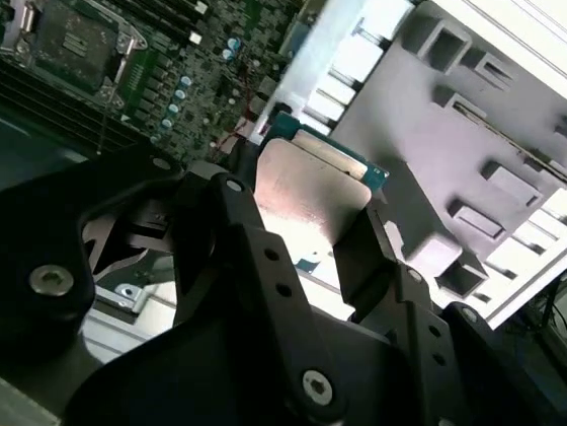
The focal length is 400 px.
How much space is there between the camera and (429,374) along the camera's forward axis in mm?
80

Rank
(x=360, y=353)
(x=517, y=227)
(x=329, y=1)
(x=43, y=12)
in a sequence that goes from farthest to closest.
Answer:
1. (x=517, y=227)
2. (x=43, y=12)
3. (x=329, y=1)
4. (x=360, y=353)

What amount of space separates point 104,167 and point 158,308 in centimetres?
18.1

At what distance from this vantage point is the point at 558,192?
39.9cm

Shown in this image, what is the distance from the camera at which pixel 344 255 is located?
0.497 feet

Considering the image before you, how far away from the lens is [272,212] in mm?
150

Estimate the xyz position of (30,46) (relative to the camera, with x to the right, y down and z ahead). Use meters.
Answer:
(-0.206, -0.136, 0.320)

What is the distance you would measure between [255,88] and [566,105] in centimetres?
27.1

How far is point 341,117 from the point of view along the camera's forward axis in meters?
0.36

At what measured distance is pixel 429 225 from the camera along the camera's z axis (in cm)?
26.8

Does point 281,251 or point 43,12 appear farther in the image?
point 43,12

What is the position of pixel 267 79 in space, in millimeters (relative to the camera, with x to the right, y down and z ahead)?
(-13, -106, 319)

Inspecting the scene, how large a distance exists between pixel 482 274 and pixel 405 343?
34.6cm

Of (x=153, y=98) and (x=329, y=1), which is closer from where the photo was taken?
(x=329, y=1)

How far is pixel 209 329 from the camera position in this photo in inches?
2.96

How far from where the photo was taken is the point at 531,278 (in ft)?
1.48

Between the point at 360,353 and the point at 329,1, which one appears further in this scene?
the point at 329,1

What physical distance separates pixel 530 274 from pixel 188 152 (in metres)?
0.39

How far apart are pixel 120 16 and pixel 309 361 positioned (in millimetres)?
330

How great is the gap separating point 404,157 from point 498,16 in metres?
0.13

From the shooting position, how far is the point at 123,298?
0.26m

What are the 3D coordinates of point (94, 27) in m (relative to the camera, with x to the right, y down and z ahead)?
(-0.150, -0.147, 0.314)

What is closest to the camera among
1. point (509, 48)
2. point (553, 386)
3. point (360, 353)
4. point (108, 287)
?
point (360, 353)
